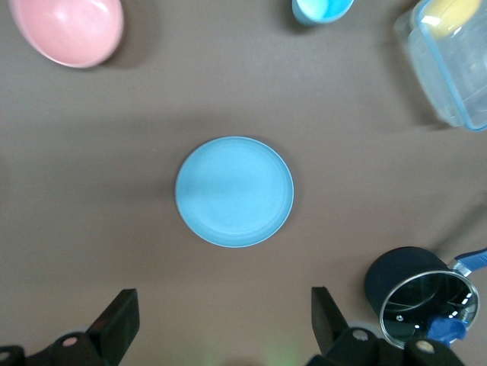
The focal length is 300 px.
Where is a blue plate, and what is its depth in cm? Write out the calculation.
Position in the image: (236, 188)
Edge pixels: (176, 192), (293, 192)
Span in the image = 293 - 176 = 117 px
Actual span ≈ 20.4 cm
Depth = focal length · actual span / span in the image = 300 · 20.4 / 117 = 52.3 cm
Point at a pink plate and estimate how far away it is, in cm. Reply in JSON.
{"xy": [77, 33], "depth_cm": 42.9}
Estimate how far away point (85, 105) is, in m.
0.473
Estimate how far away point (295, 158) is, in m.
0.507
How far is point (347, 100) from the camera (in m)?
0.477
